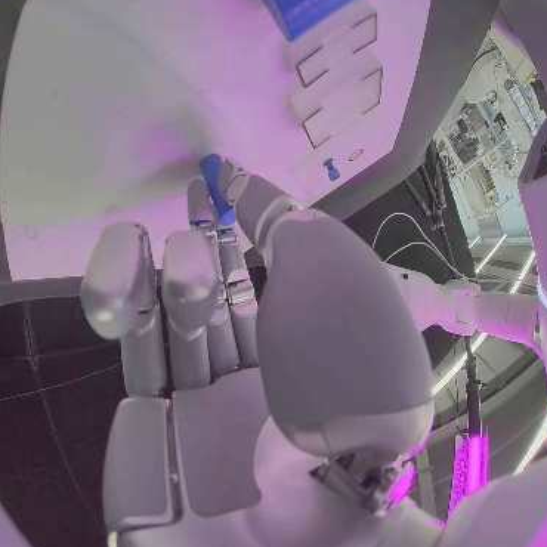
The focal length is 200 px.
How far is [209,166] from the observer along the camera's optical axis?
0.411 ft

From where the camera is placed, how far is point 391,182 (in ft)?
1.722

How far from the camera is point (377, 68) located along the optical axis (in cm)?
9.6

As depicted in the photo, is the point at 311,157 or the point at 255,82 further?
the point at 311,157

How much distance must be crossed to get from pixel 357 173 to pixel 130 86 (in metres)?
0.330

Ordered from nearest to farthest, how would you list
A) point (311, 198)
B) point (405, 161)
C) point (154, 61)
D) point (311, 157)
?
1. point (154, 61)
2. point (311, 157)
3. point (311, 198)
4. point (405, 161)

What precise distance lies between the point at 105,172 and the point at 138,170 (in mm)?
22

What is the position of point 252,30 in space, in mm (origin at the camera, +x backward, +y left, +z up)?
(-67, 11, 93)

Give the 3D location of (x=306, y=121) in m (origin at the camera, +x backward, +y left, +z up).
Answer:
(-0.119, -0.023, 0.082)

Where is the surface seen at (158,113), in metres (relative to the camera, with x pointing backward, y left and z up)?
(-0.083, 0.063, 0.068)

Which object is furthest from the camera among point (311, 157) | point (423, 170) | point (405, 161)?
point (423, 170)

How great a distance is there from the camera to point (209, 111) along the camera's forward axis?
0.330 feet

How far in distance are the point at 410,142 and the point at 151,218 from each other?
0.429 meters

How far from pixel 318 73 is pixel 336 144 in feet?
0.347

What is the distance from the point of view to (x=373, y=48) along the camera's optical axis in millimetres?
93

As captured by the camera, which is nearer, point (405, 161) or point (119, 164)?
point (119, 164)

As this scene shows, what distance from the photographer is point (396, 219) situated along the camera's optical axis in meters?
0.652

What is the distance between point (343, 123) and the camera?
0.446 ft

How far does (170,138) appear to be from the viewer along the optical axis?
0.333 ft

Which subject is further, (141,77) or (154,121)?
(154,121)

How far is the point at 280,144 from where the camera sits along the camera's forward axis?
6.27 inches

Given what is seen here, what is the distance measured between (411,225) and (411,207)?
5.5cm

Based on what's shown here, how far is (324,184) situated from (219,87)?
0.721 ft
